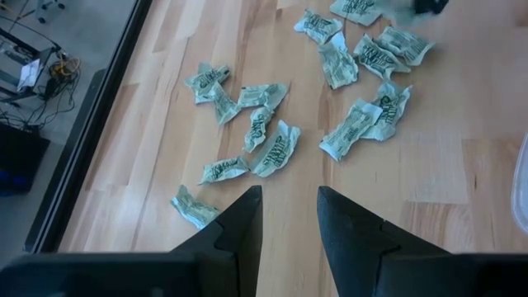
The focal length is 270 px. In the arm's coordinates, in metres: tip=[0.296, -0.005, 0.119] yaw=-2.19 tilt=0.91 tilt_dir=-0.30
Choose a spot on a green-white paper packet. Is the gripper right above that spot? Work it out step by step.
Green-white paper packet: at (272, 157)
Where the gripper would land: (338, 244)
Offset right in the image ~ -0.050 m
Offset up in the image ~ 0.079 m
Image right, in the arm's axes = (cos(yaw), sin(yaw)) = (cos(-2.19), sin(-2.19)) = (-0.580, -0.814)
Image up, in the arm's axes = (-sin(yaw), cos(yaw)) = (0.814, -0.580)
Move = offset right * image right + offset up * image up = -0.050 * (-0.580, -0.814) + 0.079 * (0.814, -0.580) = (0.093, -0.005) m
New position = tip + move = (0.296, -0.005) + (0.093, -0.005) = (0.389, -0.010) m
Length of the move = sqrt(0.093**2 + (-0.005)**2) = 0.093 m
Lined up (within 0.02 m)? 0.093 >= 0.02, so no
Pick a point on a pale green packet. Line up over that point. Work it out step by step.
Pale green packet: at (393, 96)
Where the gripper would land: (338, 244)
Offset right in the image ~ 0.063 m
Offset up in the image ~ 0.112 m
Image right, in the arm's axes = (cos(yaw), sin(yaw)) = (cos(-2.19), sin(-2.19)) = (-0.580, -0.814)
Image up, in the arm's axes = (-sin(yaw), cos(yaw)) = (0.814, -0.580)
Move = offset right * image right + offset up * image up = 0.063 * (-0.580, -0.814) + 0.112 * (0.814, -0.580) = (0.055, -0.116) m
New position = tip + move = (0.296, -0.005) + (0.055, -0.116) = (0.351, -0.121) m
Length of the move = sqrt(0.055**2 + (-0.116)**2) = 0.128 m
Lined up before the move (within 0.02 m)? 0.128 >= 0.02, so no
